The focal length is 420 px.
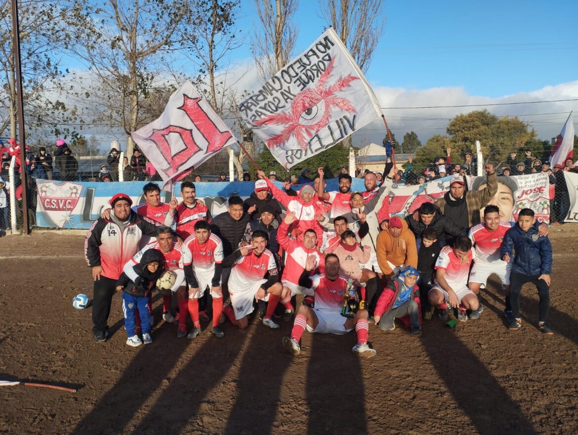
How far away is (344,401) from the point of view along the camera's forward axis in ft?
13.1

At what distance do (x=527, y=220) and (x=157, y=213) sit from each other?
531 centimetres

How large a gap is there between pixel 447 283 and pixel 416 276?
758 mm

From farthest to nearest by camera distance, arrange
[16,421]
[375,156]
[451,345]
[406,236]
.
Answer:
[375,156], [406,236], [451,345], [16,421]

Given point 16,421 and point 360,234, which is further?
point 360,234

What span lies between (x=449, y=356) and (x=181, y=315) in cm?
352

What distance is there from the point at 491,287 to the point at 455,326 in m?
2.41

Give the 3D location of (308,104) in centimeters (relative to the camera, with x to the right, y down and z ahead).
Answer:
(31, -186, 693)

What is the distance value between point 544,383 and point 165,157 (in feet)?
19.5

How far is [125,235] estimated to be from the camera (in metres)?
5.63

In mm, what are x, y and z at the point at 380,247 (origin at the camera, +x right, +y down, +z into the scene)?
(1384, 454, 6367)

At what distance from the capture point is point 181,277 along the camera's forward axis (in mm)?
5969

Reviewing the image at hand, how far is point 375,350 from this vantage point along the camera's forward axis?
5.09m

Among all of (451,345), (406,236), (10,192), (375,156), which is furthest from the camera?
(375,156)

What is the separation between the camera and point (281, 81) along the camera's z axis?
701 centimetres

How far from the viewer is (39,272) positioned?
9086 millimetres

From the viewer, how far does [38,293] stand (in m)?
7.59

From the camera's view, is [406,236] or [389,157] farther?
[389,157]

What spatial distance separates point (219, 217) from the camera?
6.66 meters

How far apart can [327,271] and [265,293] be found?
111 centimetres

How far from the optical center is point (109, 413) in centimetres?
382

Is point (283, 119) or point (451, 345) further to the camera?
point (283, 119)

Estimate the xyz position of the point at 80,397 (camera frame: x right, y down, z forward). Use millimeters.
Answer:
(-2040, 1755, 4098)
